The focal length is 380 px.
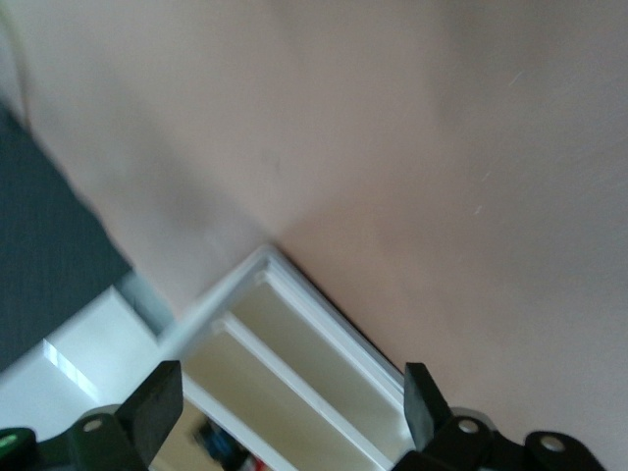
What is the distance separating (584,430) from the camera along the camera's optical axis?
0.327 m

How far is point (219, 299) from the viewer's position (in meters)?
0.363

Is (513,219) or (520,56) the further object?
(513,219)

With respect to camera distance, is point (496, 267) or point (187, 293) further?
point (187, 293)

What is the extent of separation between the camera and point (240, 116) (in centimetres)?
31.1

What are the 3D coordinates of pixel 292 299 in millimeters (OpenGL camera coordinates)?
(-26, -64, -403)

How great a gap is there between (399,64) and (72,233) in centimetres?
67.7

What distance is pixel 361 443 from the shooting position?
1.329 ft

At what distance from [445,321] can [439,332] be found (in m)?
0.021

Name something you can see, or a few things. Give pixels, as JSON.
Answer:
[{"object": "drawer", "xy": [315, 362]}]

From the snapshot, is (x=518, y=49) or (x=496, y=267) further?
(x=496, y=267)

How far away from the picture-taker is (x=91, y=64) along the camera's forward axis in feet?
1.240

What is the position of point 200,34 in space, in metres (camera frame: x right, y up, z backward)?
(-0.086, 0.152, -0.280)

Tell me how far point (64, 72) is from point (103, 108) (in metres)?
0.058

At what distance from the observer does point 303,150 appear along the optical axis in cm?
29.8

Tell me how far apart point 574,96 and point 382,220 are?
15.0 centimetres

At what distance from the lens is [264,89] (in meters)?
0.281

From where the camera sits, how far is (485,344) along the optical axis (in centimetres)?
32.8
